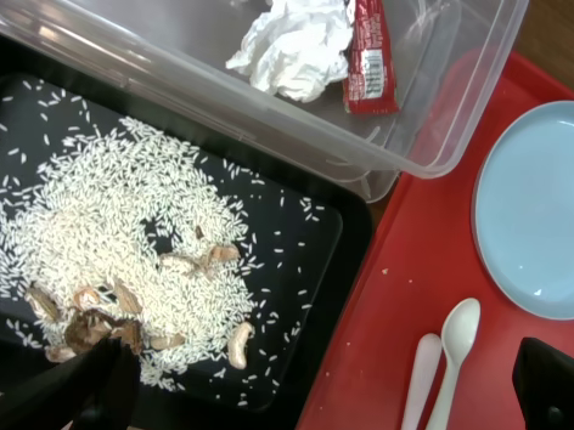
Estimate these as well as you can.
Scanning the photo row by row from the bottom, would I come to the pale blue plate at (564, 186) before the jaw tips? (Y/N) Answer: N
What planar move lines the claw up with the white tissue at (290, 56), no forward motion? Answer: 2.4 cm to the left and 5.5 cm up
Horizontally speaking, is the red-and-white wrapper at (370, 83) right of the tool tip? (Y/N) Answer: Y
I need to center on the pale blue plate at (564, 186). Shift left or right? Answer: Right
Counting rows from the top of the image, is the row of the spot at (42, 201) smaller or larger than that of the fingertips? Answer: Smaller
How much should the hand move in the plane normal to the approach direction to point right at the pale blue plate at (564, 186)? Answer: 21.5 cm to the right and 5.6 cm down
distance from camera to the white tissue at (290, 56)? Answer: ~26.0 cm
